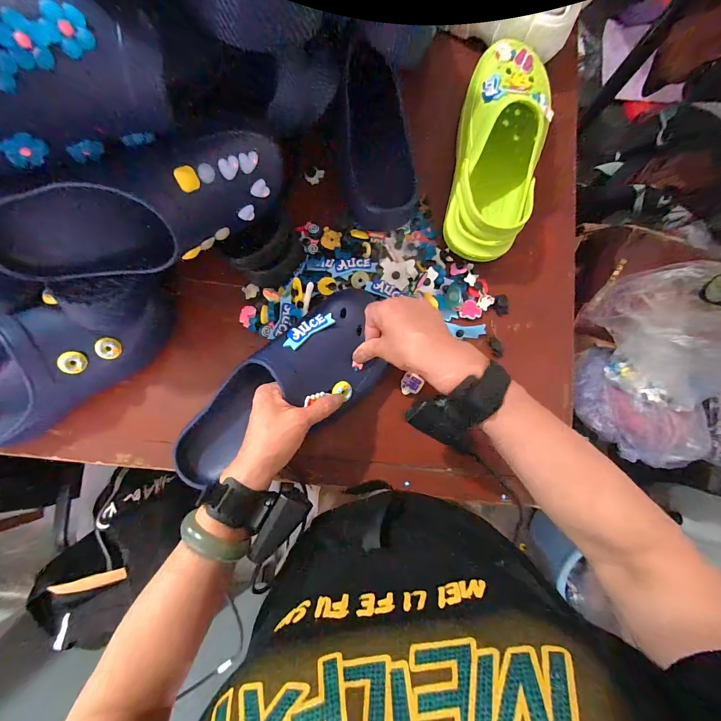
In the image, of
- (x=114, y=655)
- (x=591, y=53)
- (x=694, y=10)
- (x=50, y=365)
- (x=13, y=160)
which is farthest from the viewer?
(x=591, y=53)

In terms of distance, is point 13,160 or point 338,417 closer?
point 13,160

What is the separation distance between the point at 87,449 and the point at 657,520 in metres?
0.588

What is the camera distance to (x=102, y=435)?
421 millimetres

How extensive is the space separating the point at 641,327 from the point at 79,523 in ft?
4.295

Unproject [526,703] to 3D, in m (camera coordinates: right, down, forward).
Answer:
(0.074, 0.152, 0.146)

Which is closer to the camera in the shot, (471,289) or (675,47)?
(471,289)

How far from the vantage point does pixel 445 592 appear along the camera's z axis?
0.711 feet

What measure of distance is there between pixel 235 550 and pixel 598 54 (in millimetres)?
1861

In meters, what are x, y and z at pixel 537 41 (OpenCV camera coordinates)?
(0.229, -0.414, 0.427)

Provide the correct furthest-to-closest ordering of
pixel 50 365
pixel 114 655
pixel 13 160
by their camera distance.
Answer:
1. pixel 50 365
2. pixel 114 655
3. pixel 13 160

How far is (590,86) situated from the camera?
1.262 meters

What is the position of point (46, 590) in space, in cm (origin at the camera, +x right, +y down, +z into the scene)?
(-54.5, 39.9, 57.3)

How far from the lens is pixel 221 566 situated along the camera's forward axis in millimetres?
302

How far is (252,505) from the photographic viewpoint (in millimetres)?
314

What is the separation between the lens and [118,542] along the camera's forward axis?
64.7 centimetres

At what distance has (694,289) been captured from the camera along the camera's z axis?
0.584m

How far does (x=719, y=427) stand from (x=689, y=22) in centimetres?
92.7

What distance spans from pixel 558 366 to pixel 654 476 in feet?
2.048

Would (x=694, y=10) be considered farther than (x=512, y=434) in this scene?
Yes

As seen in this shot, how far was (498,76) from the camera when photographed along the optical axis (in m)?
0.406

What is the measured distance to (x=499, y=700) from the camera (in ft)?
0.492

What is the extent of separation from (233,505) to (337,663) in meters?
0.169
